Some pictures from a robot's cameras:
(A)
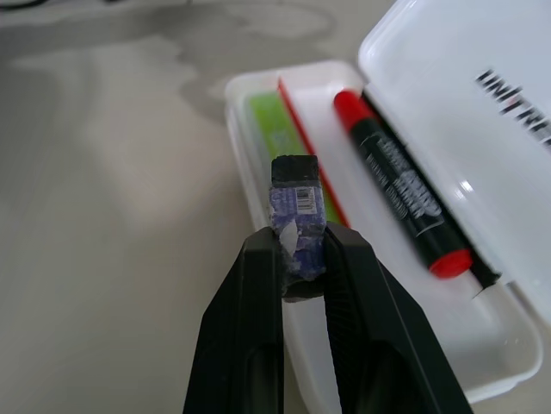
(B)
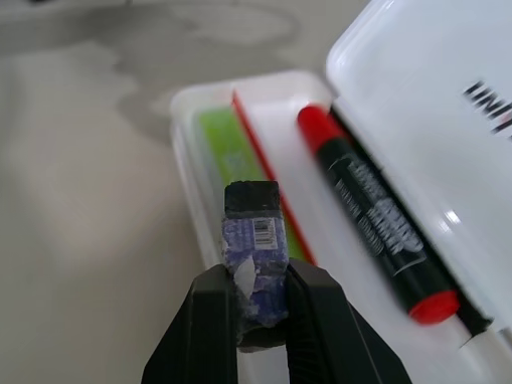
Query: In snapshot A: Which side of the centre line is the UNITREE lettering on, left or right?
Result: right
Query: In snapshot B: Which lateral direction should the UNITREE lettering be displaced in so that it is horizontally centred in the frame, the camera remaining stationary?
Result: left
